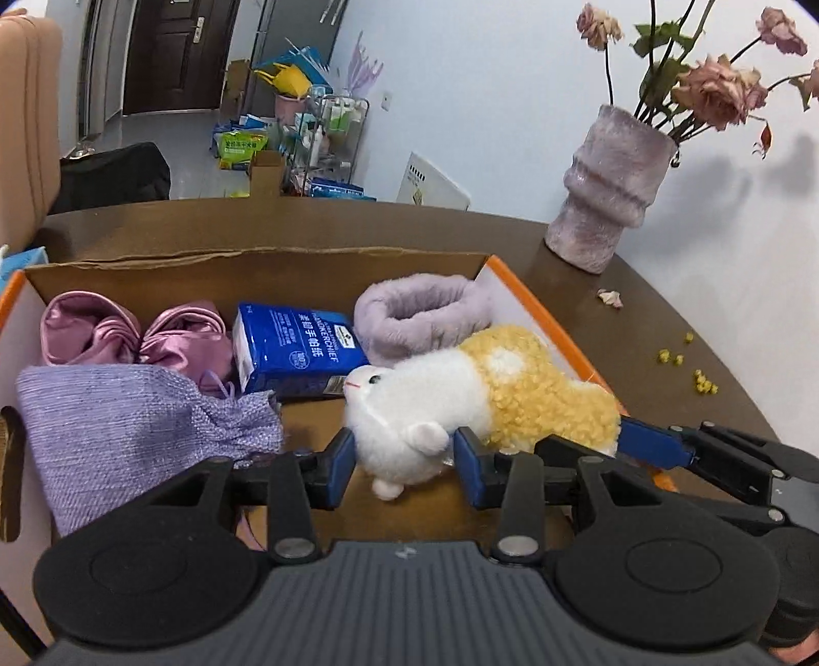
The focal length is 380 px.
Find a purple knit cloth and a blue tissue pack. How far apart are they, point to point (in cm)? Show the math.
Purple knit cloth: at (109, 431), depth ≈ 11.4 cm
Blue tissue pack: at (294, 352), depth ≈ 19.7 cm
Offset across the image ≈ 6.5 cm
Depth offset = 19.7 − 11.4 = 8.3 cm
Total distance = √(offset across the image² + depth offset²) = √(6.5² + 8.3²) = 10.5 cm
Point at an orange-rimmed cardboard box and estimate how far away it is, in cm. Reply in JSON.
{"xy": [297, 278], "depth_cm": 22.0}
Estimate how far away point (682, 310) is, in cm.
55.1
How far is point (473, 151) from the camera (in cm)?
102.7
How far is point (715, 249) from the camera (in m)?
0.475
